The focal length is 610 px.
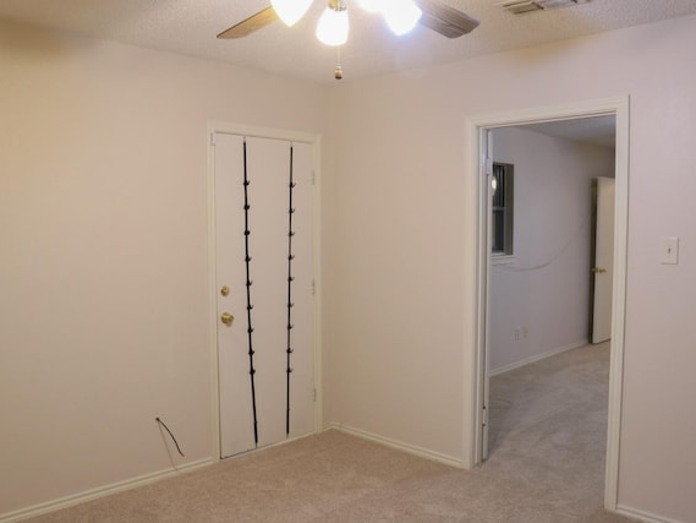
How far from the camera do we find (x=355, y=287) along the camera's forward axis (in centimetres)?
402

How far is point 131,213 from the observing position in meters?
3.13

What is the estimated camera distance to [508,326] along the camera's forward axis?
5.63 meters

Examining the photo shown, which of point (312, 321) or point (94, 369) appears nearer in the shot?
point (94, 369)

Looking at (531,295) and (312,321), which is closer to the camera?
(312,321)

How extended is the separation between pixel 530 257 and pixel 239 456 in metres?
3.55

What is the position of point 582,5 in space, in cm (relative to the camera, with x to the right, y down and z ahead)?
(98, -106, 255)

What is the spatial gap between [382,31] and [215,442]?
2.45 metres

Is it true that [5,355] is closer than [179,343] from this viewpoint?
Yes

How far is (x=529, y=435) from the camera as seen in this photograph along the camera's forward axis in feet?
13.2

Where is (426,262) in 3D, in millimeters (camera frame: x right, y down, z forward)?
(467, 7, 3635)

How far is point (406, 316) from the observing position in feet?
12.3

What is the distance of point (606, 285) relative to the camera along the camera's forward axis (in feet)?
22.5

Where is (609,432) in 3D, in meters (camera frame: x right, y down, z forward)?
(1.28, 0.84, 3.00)

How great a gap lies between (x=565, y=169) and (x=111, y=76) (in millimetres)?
4818

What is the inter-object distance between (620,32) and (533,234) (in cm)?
325

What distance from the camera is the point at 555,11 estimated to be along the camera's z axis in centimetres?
262

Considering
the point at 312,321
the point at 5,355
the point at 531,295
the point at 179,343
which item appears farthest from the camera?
the point at 531,295

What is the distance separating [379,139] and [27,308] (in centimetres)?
221

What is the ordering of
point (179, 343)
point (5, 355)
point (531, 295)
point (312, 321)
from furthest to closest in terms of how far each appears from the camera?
point (531, 295), point (312, 321), point (179, 343), point (5, 355)

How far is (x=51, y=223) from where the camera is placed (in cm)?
287

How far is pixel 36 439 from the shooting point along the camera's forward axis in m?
2.87

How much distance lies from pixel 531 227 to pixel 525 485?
10.4ft
